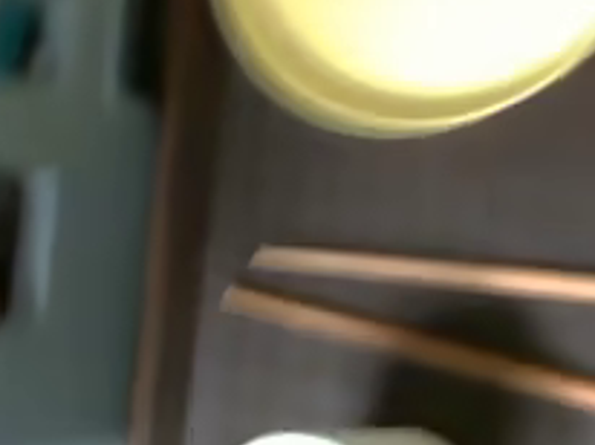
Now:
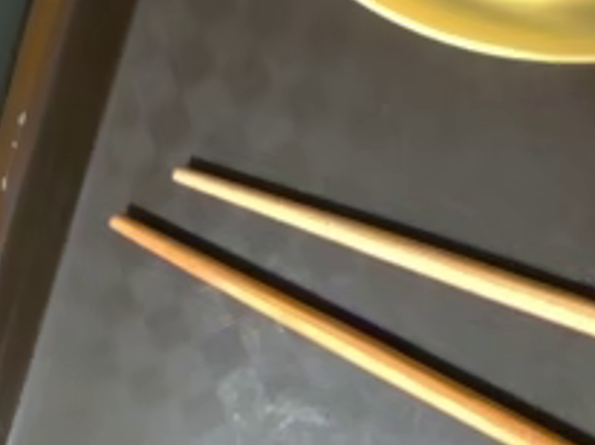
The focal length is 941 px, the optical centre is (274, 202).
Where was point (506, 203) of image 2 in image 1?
[459, 222]
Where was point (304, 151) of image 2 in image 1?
[333, 220]
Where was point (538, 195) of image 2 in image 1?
[476, 211]
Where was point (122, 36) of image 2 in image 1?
[213, 177]
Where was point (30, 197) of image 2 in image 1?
[173, 293]
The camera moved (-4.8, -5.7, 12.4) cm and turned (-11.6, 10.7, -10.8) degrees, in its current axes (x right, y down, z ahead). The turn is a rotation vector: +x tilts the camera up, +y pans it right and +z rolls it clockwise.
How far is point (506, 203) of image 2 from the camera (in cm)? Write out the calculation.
Match in image 1: (459, 222)
Lens distortion: small
Corrected for the turn = (459, 222) rotated by (11.6, -10.7, 10.8) degrees = (294, 50)
Shift in x = 294 - 506 = -212 px
Pixels from centre = 294 - 274 = 20 px
Depth = (focal length * move right - pixels from centre * move ahead) / shift = (941 * (-4.8) - 20 * 12.4) / (-212) = (-4516.8 - 248) / (-212) = -4764.8 / (-212) = 22.5 cm
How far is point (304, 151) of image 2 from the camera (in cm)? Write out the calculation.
Match in image 1: (333, 220)
Lens distortion: small
Corrected for the turn = (333, 220) rotated by (11.6, -10.7, 10.8) degrees = (170, 22)
Shift in x = 170 - 304 = -134 px
Pixels from centre = 170 - 274 = -104 px
Depth = (focal length * move right - pixels from centre * move ahead) / shift = (941 * (-4.8) - (-104) * 12.4) / (-134) = (-4516.8 - (-1289.6)) / (-134) = -3227.2 / (-134) = 24.1 cm
